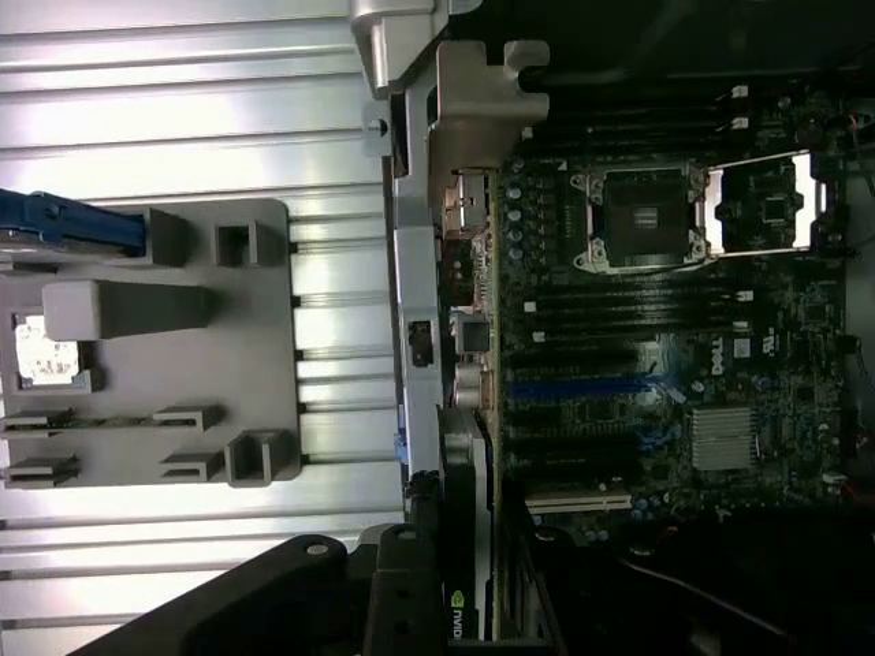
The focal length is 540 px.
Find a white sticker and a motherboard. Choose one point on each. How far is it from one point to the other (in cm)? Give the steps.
White sticker: at (743, 345), depth ~ 37.9 cm
Motherboard: at (670, 354), depth ~ 37.9 cm
Difference across the image ~ 5.2 cm
Depth difference = 37.9 - 37.9 = 0.0 cm
Distance = sqrt(difference across the image**2 + depth difference**2) = sqrt(5.2**2 + 0.0**2) = 5.2 cm
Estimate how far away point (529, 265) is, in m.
0.376
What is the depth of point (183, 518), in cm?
41.3
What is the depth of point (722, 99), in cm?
36.1
